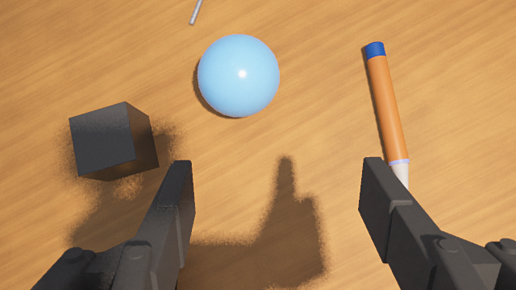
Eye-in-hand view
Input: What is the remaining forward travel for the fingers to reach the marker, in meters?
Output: 0.124 metres
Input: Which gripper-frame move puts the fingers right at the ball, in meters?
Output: 0.017 metres to the left, 0.017 metres up and 0.111 metres forward
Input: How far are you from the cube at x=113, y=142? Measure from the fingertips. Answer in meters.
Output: 0.153 metres
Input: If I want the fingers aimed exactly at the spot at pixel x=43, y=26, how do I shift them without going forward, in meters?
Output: 0.184 metres to the left and 0.033 metres up
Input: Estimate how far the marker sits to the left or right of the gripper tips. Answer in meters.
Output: 0.085 metres to the right
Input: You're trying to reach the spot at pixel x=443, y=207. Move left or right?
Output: Right
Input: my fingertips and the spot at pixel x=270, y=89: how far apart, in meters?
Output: 0.120 metres
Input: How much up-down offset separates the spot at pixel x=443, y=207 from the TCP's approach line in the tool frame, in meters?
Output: 0.071 metres down
